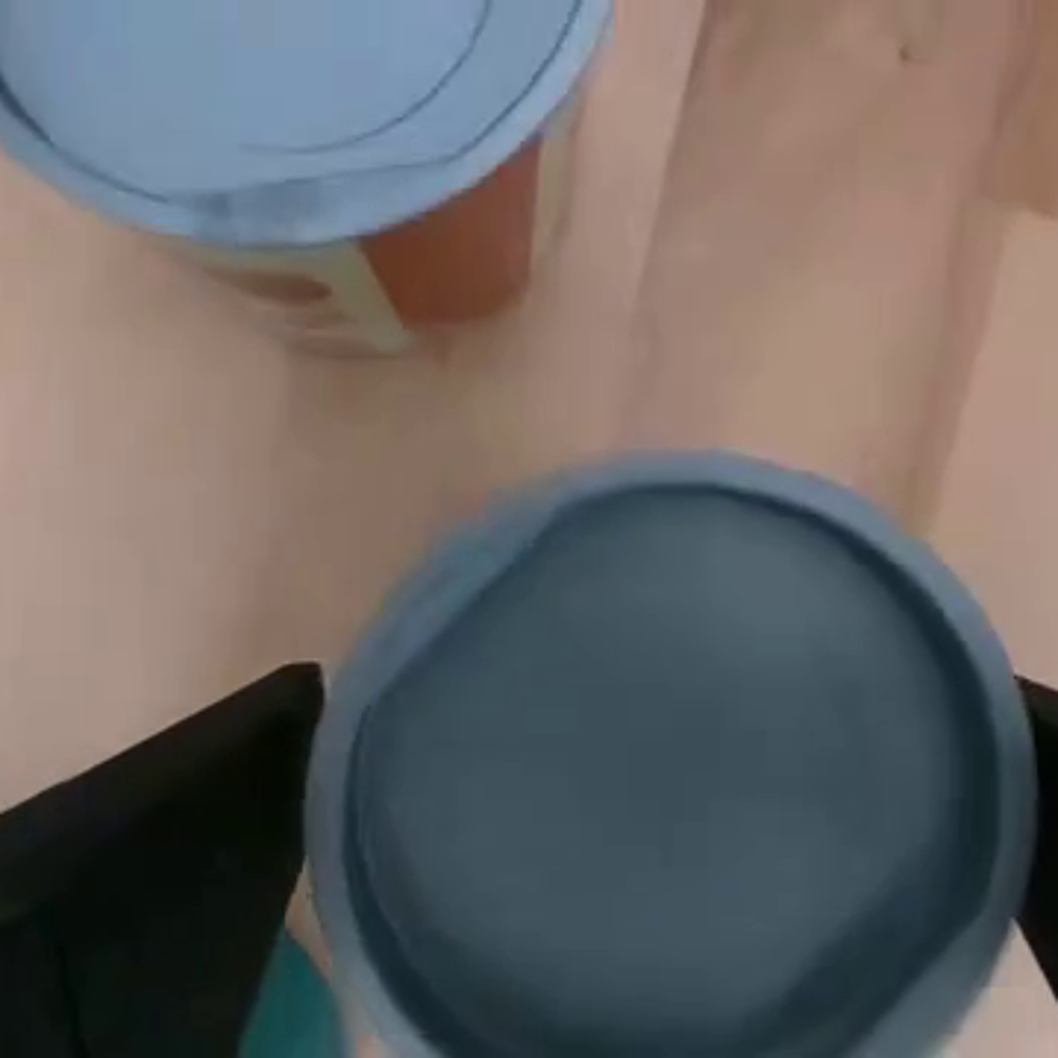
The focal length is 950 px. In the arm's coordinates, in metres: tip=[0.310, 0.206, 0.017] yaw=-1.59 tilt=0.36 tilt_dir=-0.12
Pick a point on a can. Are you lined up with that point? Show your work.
Can: at (683, 747)
Going straight down, the gripper lands at: (650, 698)
Gap right in the image ~ -0.001 m
Gap up in the image ~ -0.001 m
Image right, in the arm's axes = (cos(yaw), sin(yaw)) = (cos(-1.59), sin(-1.59)) = (-0.019, -1.000)
Image up, in the arm's axes = (-sin(yaw), cos(yaw)) = (1.000, -0.019)
Move = gap right * image right + gap up * image up = -0.001 * (-0.019, -1.000) + (-0.001) * (1.000, -0.019) = (-0.001, 0.001) m
New position = tip + move = (0.310, 0.206) + (-0.001, 0.001) = (0.309, 0.207) m
Length of the move = sqrt((-0.001)**2 + 0.001**2) = 0.001 m
Lined up (within 0.02 m)? 0.001 < 0.02, so yes
